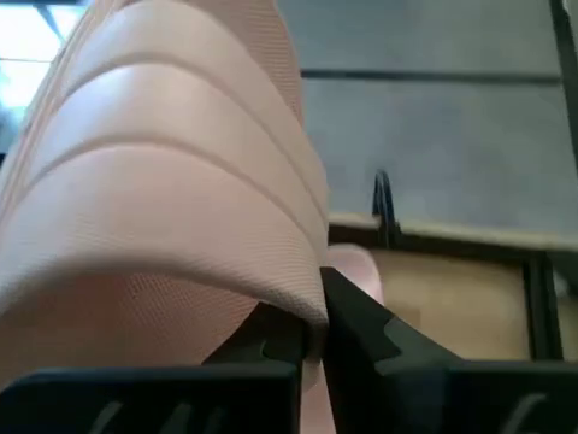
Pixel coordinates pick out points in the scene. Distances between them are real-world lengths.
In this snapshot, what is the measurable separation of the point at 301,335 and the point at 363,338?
11 millimetres

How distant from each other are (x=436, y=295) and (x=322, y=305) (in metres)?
0.369

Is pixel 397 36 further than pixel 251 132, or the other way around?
pixel 397 36

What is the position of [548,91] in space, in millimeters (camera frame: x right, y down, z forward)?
(1106, -537, 1692)

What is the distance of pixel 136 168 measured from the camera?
0.074 metres

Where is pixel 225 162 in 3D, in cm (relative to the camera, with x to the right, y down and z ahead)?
(-1.4, -1.2, 8.4)

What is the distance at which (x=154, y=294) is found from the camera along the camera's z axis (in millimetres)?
124

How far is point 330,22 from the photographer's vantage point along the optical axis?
85.75 inches

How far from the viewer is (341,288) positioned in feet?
0.299

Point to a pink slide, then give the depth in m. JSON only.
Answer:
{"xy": [160, 206], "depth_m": 0.071}

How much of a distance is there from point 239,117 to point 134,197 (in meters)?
0.035

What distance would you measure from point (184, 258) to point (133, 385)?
34mm

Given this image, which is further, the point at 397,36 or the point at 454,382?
the point at 397,36

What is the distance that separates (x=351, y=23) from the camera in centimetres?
214.4

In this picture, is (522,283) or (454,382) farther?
(522,283)

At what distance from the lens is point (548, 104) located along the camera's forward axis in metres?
1.653

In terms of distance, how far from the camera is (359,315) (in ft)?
0.252

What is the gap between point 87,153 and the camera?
7.7 centimetres
